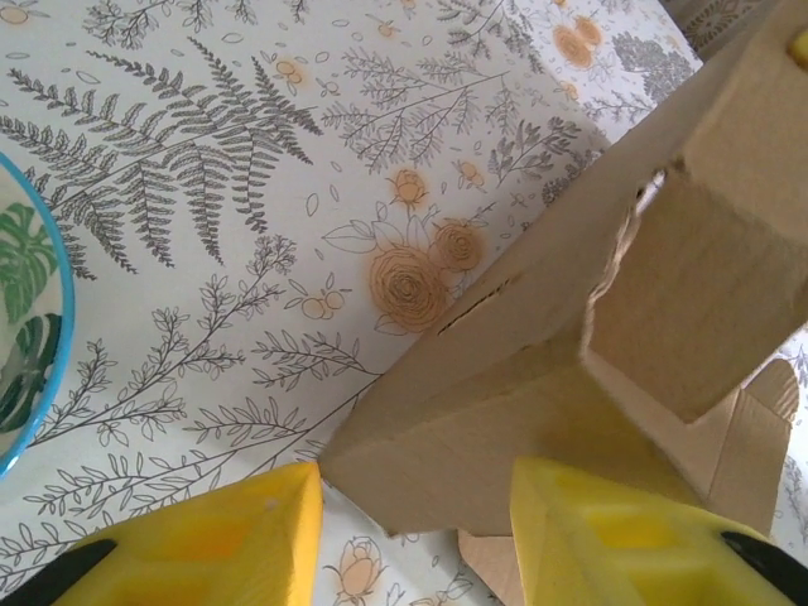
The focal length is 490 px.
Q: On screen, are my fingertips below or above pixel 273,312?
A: The fingertips appear below pixel 273,312 in the frame.
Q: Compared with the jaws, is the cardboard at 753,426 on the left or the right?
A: Confirmed: right.
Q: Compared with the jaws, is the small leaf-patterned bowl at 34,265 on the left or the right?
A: Left for the small leaf-patterned bowl at 34,265.
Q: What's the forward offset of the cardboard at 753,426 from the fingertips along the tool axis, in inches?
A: It's 5.7 inches.
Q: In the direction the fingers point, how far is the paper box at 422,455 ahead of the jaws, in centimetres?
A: Around 2.6 centimetres forward.
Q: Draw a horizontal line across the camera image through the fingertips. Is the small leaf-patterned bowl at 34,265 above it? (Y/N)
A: Y.
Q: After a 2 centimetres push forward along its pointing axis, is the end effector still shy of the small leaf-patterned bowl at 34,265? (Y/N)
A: Y
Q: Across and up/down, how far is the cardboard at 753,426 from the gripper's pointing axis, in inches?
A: It's 7.4 inches right and 4.2 inches down.
